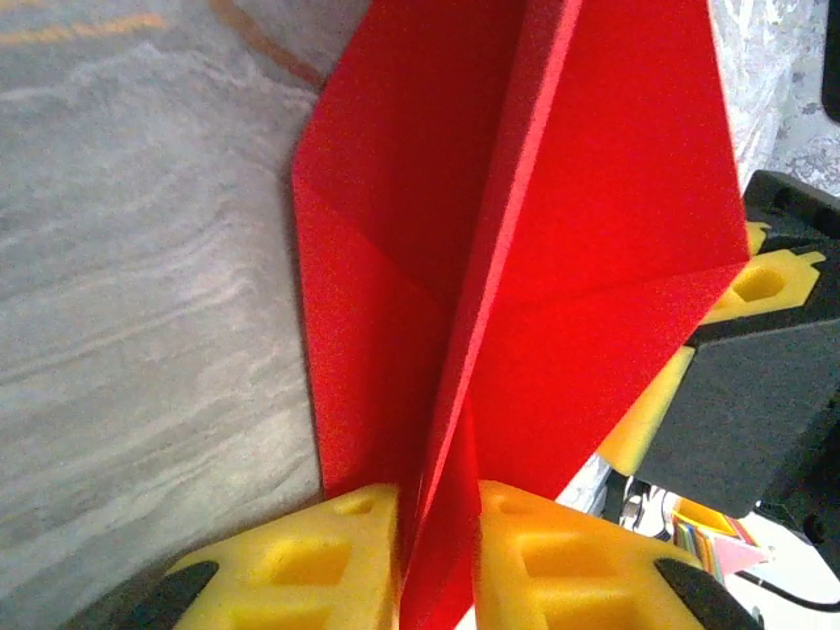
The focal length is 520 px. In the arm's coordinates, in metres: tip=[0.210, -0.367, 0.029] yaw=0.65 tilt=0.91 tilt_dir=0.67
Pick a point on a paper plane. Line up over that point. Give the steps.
Paper plane: at (525, 263)
Where the gripper would land: (433, 509)
Error right in the picture ~ 0.014 m
Error up in the picture ~ 0.045 m
Picture right, in the arm's axes = (cos(yaw), sin(yaw)) = (cos(0.65), sin(0.65)) = (0.796, 0.605)
Picture up, in the arm's axes = (-sin(yaw), cos(yaw)) = (-0.605, 0.796)
Move = error right * picture right + error up * picture up = 0.014 * (0.796, 0.605) + 0.045 * (-0.605, 0.796) = (-0.016, 0.044) m
New position = tip + move = (0.210, -0.367) + (-0.016, 0.044) = (0.194, -0.323) m
Distance to move = sqrt((-0.016)**2 + 0.044**2) = 0.047 m
Already lined up (within 0.02 m)? 0.047 >= 0.02, so no
